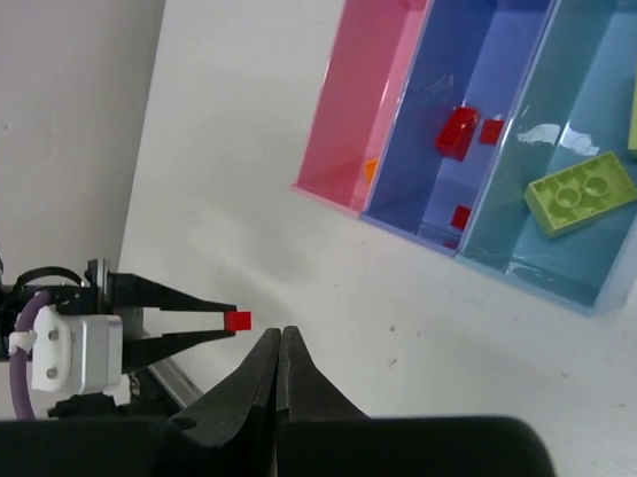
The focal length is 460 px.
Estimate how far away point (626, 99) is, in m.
0.256
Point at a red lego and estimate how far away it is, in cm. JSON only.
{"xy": [453, 140], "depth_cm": 31.5}
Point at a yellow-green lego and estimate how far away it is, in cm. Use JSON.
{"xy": [568, 200], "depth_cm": 25.8}
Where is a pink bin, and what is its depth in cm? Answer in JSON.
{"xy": [378, 37], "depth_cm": 34.8}
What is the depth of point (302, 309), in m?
0.449
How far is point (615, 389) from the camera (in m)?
0.263
